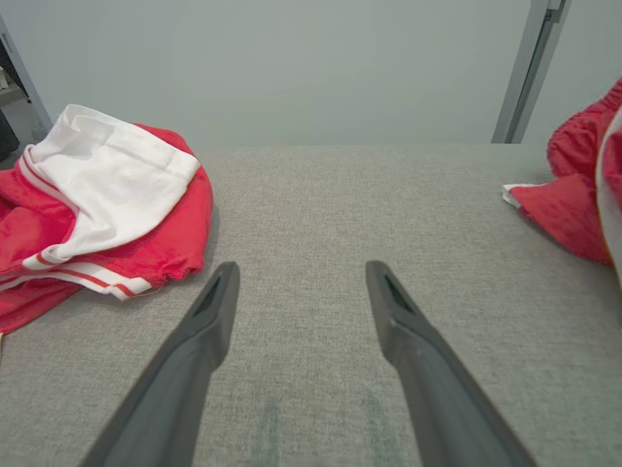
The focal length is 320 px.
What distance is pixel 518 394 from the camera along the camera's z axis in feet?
0.468

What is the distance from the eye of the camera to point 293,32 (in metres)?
0.580

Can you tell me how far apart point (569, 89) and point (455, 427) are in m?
0.787

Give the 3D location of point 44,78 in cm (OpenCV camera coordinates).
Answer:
(-55.9, -32.6, 65.5)

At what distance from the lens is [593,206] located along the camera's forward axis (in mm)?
202

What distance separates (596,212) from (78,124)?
36.6 cm

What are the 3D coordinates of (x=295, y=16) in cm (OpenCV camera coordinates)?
(-2.7, -38.0, 56.5)

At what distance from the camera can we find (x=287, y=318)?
7.19 inches

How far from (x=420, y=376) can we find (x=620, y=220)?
189 millimetres

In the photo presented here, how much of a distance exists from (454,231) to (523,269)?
0.168 ft

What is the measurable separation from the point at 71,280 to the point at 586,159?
1.192 ft

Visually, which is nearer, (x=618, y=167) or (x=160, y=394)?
(x=160, y=394)

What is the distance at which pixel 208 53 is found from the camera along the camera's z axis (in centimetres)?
61.0

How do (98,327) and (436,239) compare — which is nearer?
(98,327)

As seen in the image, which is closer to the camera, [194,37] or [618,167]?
[618,167]

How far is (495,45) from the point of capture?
1.859 feet

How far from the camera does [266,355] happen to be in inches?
6.55

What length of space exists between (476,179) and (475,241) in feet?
0.336

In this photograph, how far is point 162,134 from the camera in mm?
252

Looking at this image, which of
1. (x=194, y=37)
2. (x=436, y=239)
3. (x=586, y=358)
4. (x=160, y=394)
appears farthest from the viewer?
(x=194, y=37)

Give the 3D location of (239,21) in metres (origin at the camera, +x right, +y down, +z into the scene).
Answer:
(-0.128, -0.379, 0.575)

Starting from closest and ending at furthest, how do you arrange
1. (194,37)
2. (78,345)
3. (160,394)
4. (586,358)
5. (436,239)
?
(160,394) < (586,358) < (78,345) < (436,239) < (194,37)

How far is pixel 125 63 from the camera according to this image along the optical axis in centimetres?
62.7
